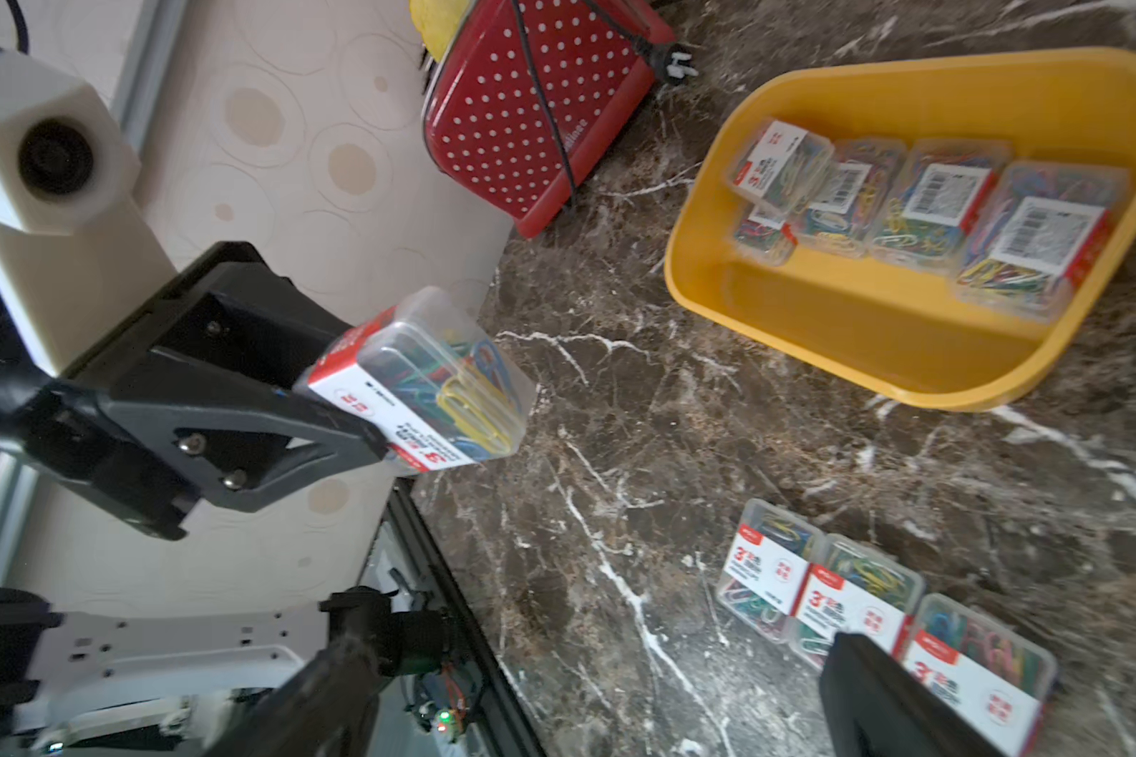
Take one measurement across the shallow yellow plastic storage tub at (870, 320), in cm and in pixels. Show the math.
Physical size ≈ 24.2 cm
Opposite edges: (741, 105), (1113, 271)
Size in the image = √((1113 - 741)² + (271 - 105)²) = 407 px
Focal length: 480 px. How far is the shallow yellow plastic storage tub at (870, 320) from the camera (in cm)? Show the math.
Distance from the camera = focal length · physical size / size in the image = 480 · 24.2 / 407 = 28.5 cm
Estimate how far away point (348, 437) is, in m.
0.158
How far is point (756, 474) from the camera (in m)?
0.348
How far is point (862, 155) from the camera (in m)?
0.316
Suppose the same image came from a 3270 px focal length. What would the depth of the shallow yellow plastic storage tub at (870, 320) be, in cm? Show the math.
Distance from the camera = focal length · physical size / size in the image = 3270 · 24.2 / 407 = 194.4 cm
